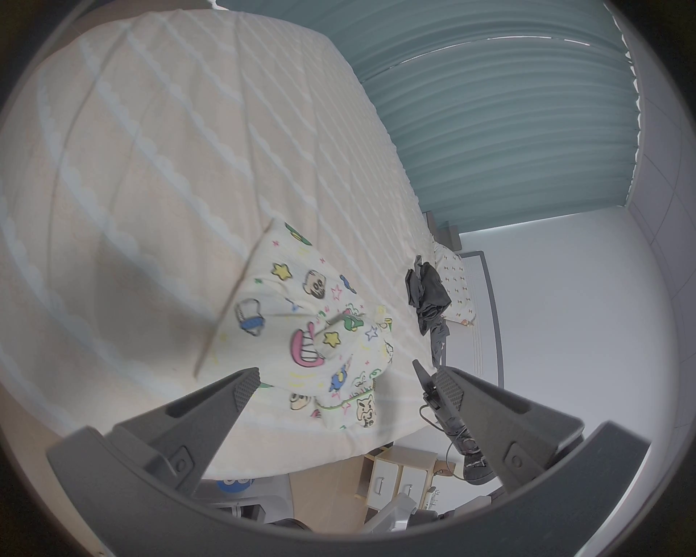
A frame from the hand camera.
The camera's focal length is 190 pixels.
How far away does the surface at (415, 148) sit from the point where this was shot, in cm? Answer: 122.7 cm or so.
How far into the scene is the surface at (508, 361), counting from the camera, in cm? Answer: Approximately 101.7 cm.
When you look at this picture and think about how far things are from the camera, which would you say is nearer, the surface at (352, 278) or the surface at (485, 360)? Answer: I'd say the surface at (352, 278).
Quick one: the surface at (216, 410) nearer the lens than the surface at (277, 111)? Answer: yes
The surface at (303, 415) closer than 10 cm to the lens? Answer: no
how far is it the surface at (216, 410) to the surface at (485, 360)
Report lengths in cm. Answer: approx 160.0 cm
